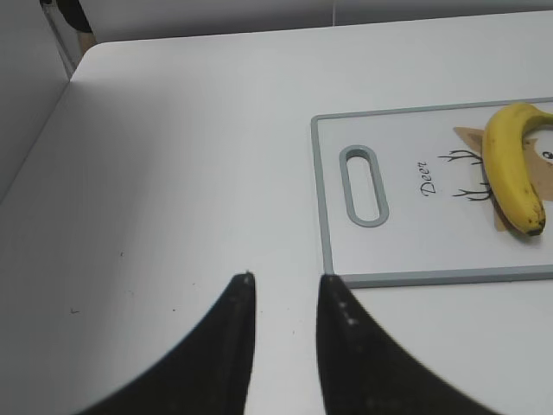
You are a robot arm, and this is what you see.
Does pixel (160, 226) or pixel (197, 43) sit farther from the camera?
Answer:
Pixel (197, 43)
